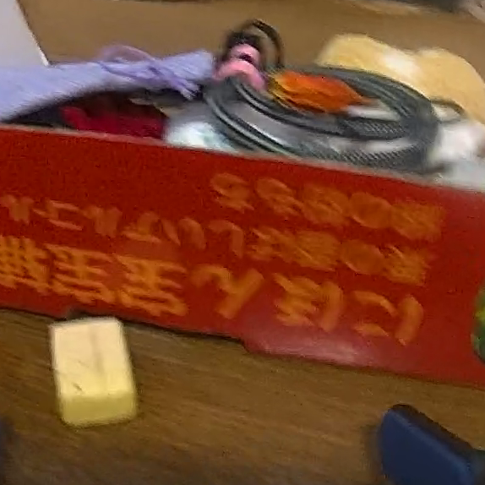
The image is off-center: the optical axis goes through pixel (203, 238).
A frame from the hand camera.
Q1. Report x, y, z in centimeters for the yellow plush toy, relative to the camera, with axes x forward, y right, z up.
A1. (28.7, 12.0, 9.4)

